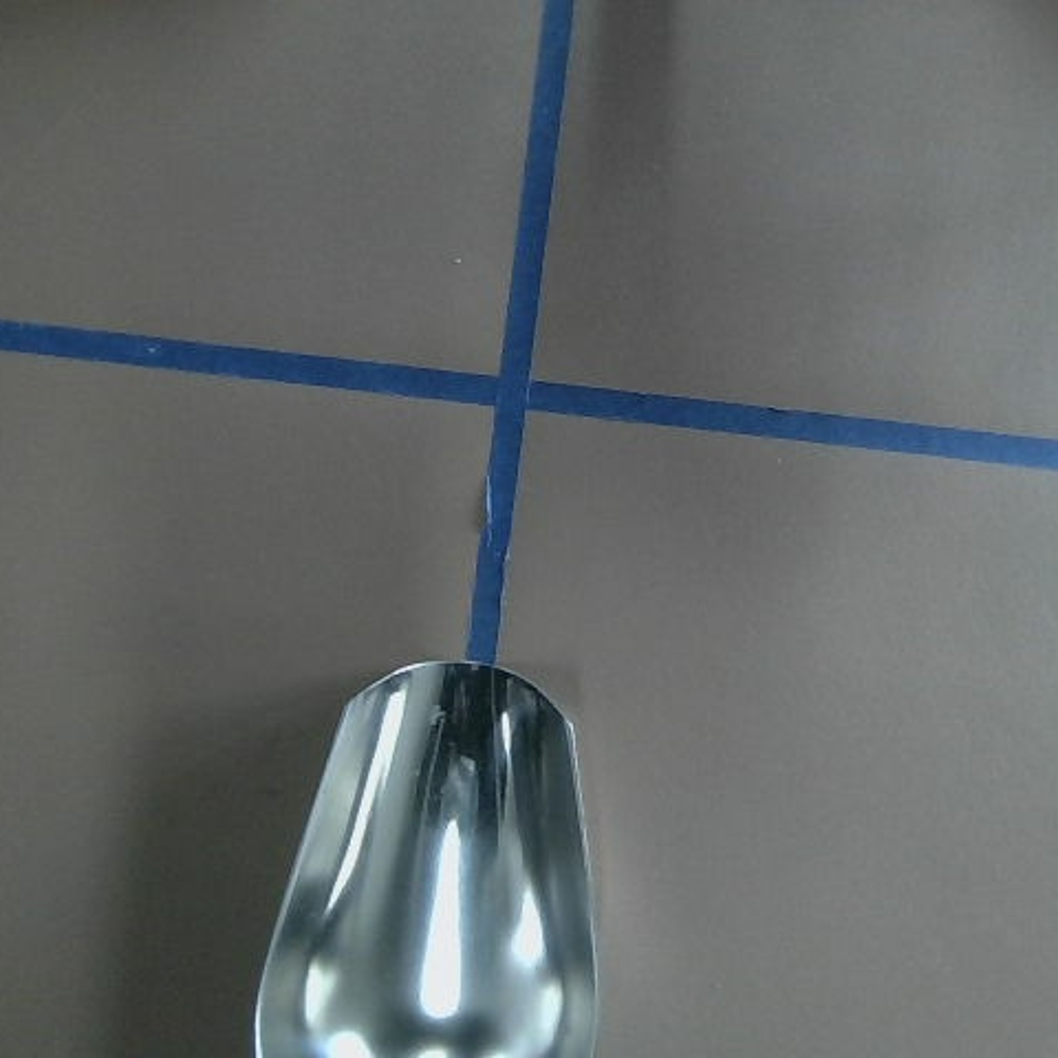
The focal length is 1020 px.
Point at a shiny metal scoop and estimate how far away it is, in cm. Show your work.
Position in the image: (435, 931)
Endpoints: (296, 860), (587, 860)
Size in the image = 587 − 296 = 291 px
Real size ≈ 8.8 cm
Distance = focal length × real size ÷ size in the image = 1020 × 8.8 ÷ 291 = 30.8 cm
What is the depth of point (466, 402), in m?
0.337
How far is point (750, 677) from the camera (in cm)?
33.7
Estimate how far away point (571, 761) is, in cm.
32.7
